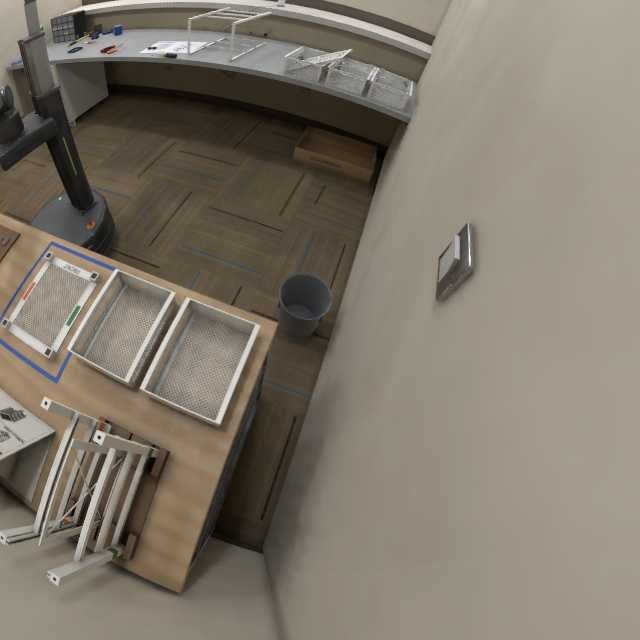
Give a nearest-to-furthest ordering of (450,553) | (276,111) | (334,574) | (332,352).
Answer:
(450,553)
(334,574)
(332,352)
(276,111)

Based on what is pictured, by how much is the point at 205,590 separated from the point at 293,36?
306.8 cm

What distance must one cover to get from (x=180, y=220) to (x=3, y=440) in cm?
165.7

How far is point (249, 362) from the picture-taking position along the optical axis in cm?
71.0

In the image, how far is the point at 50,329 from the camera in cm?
61.8

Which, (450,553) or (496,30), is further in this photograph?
(496,30)

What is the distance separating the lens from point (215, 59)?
1.48 meters

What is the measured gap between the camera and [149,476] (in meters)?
0.54

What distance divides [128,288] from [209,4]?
2.57m

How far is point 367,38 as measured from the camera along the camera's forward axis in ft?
5.56

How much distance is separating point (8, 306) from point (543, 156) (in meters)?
1.17

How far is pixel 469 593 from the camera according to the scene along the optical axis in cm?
14.9

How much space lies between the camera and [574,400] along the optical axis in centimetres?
15.0

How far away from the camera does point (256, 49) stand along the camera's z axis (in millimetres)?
1659

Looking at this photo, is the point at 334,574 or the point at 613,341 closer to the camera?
the point at 613,341

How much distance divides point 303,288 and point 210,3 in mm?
2451

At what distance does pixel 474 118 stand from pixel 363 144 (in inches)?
84.17

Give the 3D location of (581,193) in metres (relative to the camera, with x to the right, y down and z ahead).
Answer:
(0.210, -0.101, 0.185)

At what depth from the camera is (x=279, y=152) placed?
2.27 m

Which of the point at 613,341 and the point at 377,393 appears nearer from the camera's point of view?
the point at 613,341

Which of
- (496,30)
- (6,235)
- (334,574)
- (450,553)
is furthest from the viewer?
(6,235)

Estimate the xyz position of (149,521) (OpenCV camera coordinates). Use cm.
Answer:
(-34.8, 41.1, 50.5)

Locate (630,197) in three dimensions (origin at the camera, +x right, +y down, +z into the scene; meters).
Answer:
(0.205, -0.081, 0.131)
